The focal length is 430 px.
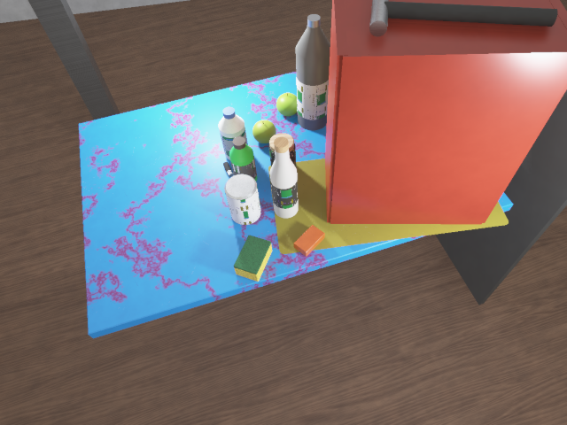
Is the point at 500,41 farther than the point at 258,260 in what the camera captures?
No

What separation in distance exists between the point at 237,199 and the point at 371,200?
11.61 inches

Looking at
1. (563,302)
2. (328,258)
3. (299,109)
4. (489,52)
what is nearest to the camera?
(489,52)

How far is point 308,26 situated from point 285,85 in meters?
0.35

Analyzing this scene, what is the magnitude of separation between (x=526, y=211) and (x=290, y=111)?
0.74 m

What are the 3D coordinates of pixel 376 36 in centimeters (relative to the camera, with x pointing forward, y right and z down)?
(66.8, 14.7, -27.6)

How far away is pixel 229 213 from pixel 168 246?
0.542ft

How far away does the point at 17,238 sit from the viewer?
192.2cm

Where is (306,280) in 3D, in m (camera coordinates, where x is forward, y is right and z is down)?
(1.734, 0.092, 0.276)

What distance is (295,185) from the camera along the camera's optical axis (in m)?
0.95

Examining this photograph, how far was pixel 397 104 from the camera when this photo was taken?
71.4cm

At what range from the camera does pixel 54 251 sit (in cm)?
187.4

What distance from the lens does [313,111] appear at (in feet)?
3.75

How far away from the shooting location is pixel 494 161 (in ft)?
2.69

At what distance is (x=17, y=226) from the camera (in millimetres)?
1961

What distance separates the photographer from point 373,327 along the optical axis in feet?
5.28

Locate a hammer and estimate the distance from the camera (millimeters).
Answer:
(456, 14), 662 millimeters

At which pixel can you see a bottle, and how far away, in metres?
(230, 129), 1.063 metres

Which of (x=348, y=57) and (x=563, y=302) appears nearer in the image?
(x=348, y=57)
